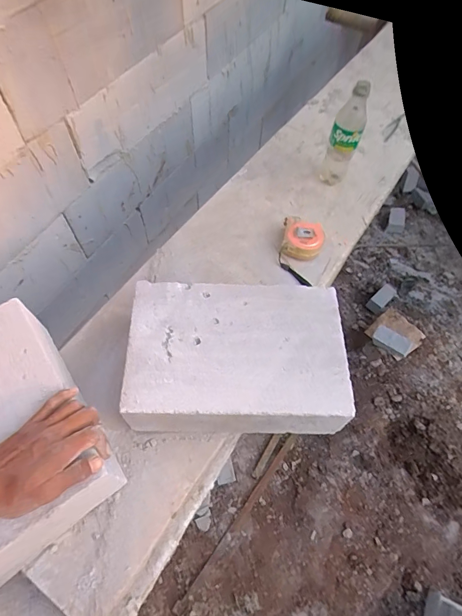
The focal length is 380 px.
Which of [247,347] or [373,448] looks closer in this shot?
[247,347]

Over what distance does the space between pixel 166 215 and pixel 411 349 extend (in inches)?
64.61

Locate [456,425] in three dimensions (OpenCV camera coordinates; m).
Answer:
(1.237, 0.646, 2.066)

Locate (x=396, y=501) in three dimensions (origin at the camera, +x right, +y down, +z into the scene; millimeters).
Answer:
(883, 1031, 2002)

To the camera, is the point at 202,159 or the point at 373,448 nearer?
the point at 202,159

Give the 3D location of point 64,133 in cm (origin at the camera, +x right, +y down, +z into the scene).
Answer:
(-40.4, -42.4, 91.2)

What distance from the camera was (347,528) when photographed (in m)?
1.933

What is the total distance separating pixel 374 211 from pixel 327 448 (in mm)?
1667

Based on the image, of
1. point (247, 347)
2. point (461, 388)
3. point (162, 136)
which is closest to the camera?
point (247, 347)

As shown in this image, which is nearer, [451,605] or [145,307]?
[145,307]

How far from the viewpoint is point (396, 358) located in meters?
2.253

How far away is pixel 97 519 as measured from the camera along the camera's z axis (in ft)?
1.614

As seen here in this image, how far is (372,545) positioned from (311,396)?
74.71 inches

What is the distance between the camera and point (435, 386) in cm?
211.9

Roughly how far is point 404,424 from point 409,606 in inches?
33.91

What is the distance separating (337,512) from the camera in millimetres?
1964

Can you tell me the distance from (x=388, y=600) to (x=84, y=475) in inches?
83.04

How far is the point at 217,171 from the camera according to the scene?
1721 mm

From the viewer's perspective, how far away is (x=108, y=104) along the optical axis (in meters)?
1.012

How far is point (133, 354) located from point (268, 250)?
35.8 centimetres

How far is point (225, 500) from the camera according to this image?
6.937ft

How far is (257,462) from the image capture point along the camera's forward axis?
219.3 centimetres

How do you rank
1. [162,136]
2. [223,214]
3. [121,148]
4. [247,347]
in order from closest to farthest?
1. [247,347]
2. [223,214]
3. [121,148]
4. [162,136]
